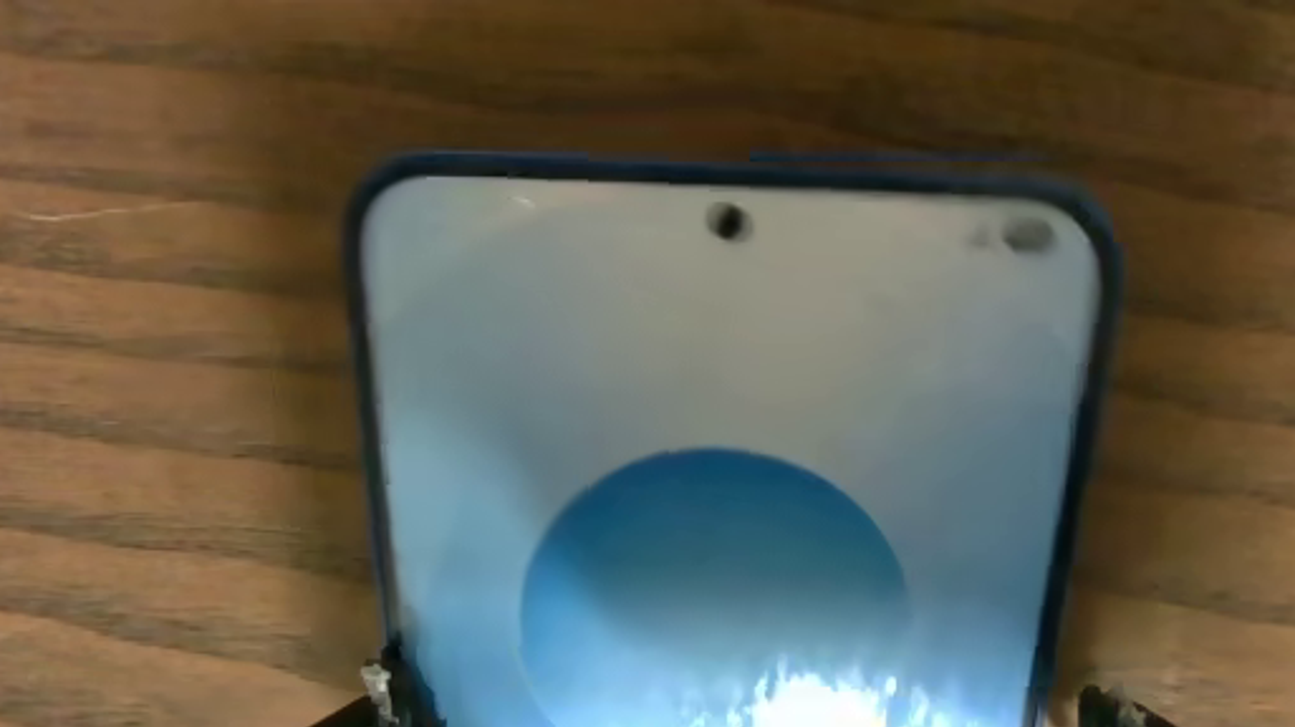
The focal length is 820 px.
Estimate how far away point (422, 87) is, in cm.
8.2
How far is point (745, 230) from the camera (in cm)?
8.1
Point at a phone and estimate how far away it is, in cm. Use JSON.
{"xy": [730, 382], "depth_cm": 8.5}
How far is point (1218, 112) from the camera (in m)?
0.082
